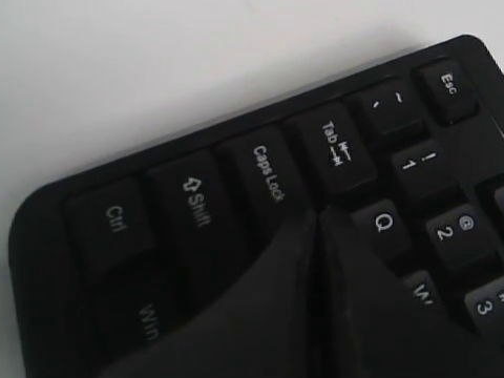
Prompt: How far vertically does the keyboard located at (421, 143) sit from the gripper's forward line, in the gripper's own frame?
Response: up: 0.022m

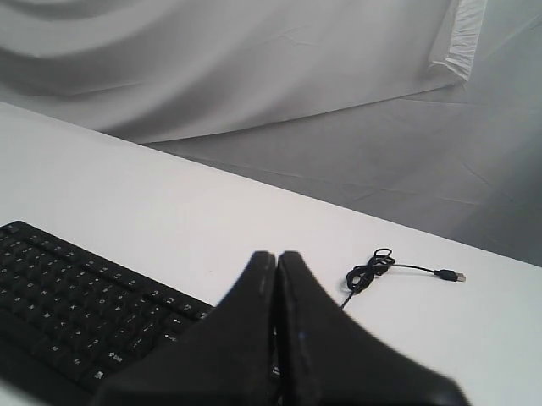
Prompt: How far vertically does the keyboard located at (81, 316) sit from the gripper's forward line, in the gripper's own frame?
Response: down: 0.160m

